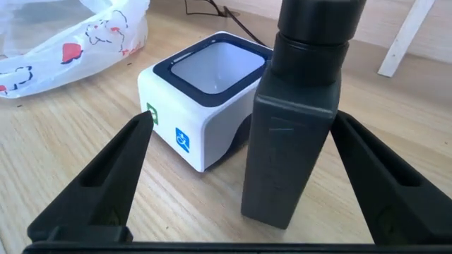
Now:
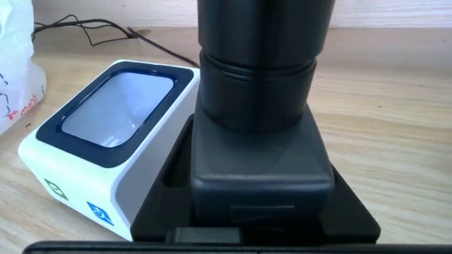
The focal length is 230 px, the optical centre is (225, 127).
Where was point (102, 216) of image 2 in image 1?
[183, 142]
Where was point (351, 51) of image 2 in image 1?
[434, 85]
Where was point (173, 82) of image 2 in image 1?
[264, 60]
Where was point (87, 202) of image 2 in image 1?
[176, 128]
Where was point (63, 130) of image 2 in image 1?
[172, 71]
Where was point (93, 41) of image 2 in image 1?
[189, 11]
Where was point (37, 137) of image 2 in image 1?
[153, 71]
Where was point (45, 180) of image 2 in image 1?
[147, 104]
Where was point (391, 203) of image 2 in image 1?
hidden
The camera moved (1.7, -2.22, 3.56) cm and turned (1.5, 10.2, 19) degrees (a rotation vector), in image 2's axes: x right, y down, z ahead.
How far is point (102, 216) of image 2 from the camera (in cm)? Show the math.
Same point in image 1: (183, 142)
Lens distortion: small
With the camera's turn undone = (183, 142) rotated by (-1.5, -10.2, -19) degrees = (148, 169)
Disparity in y = 169 - 216 = -47 px
Pixels from centre = 169 - 127 = 42 px
Depth = (focal length * move down - pixels from centre * move ahead) / disparity = (230 * (-2.22) - 42 * 3.56) / (-47) = (-510.6 - 149.52) / (-47) = -660.12 / (-47) = 14.0 cm
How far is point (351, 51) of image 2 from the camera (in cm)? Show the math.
Same point in image 1: (434, 85)
Lens distortion: small
With the camera's turn undone = (434, 85) rotated by (-1.5, -10.2, -19) degrees = (349, 45)
Disparity in y = 45 - 51 = -6 px, too small to triangulate
Depth by eye ≈ 29.6 cm
